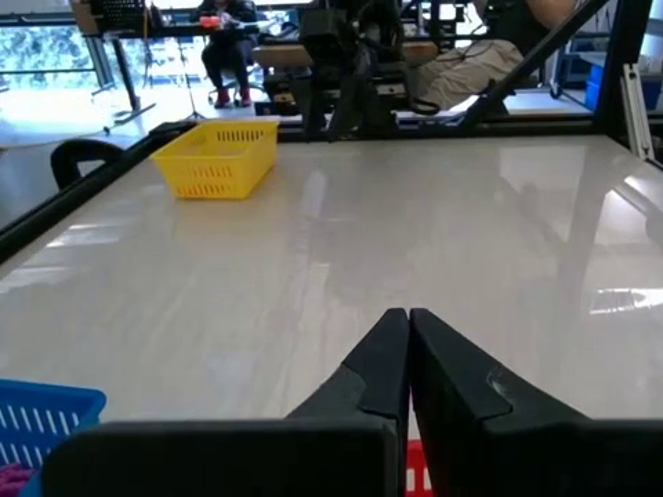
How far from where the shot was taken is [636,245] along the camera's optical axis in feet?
1.344

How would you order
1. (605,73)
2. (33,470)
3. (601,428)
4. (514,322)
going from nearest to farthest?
(601,428) → (33,470) → (514,322) → (605,73)

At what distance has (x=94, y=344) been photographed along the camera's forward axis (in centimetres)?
34.4

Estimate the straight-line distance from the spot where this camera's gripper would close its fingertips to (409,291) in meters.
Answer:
0.269

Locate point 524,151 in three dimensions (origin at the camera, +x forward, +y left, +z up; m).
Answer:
(0.655, -0.291, 0.147)

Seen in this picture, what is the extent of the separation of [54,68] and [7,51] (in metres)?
0.302

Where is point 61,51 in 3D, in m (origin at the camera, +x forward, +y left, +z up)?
(3.325, 1.913, 1.400)

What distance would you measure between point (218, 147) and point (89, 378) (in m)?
0.398

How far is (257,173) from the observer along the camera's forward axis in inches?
22.96

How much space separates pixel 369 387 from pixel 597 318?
33.1 cm

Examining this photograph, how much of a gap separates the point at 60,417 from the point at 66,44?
383.3 centimetres

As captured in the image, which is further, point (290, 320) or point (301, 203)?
point (301, 203)

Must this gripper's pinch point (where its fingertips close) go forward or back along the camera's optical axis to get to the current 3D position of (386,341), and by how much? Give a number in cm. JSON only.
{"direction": "back", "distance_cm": 2.4}

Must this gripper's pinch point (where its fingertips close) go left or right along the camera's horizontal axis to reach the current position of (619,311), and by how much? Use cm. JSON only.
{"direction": "right", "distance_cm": 20.7}

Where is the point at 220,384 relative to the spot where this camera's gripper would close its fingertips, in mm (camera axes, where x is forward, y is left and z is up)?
(193, 91, -70)

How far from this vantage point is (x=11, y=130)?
10.619 feet

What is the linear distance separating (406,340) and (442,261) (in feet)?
1.102

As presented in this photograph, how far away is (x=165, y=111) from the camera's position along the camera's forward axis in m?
3.287

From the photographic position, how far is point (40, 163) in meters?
2.783

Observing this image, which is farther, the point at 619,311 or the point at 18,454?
the point at 619,311

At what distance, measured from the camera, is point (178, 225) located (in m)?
0.500

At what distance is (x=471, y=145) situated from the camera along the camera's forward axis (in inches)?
27.07

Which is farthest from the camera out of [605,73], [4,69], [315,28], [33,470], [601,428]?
[4,69]

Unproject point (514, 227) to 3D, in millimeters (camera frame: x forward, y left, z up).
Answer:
(457, -193, 22)

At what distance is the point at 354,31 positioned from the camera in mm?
511

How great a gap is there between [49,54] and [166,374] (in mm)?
3862
